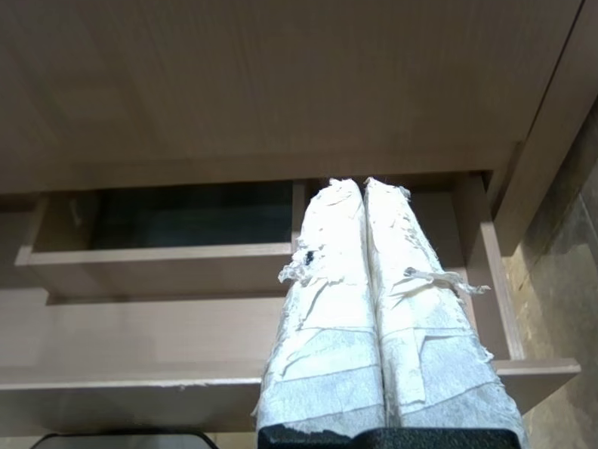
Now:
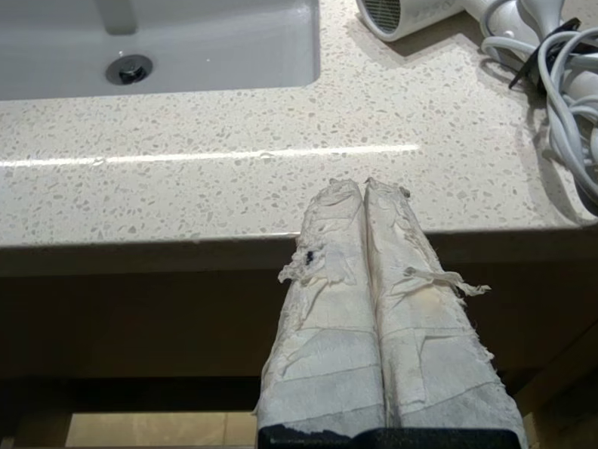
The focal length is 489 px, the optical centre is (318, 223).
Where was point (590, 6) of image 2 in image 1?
out of view
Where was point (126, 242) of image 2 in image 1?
out of view
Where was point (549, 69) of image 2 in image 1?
out of view
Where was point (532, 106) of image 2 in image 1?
out of view
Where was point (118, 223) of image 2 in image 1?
out of view
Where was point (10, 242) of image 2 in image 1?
out of view
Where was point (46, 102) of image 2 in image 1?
out of view
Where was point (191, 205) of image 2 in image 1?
out of view
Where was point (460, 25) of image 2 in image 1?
out of view
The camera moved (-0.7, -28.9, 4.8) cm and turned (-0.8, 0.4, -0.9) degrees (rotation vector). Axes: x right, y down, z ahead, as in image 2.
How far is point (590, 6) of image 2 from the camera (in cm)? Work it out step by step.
In image 1: out of view, so can't triangulate
Depth ≈ 40.9 cm
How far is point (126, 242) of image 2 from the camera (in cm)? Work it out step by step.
In image 1: out of view, so can't triangulate
Depth ≈ 29.5 cm
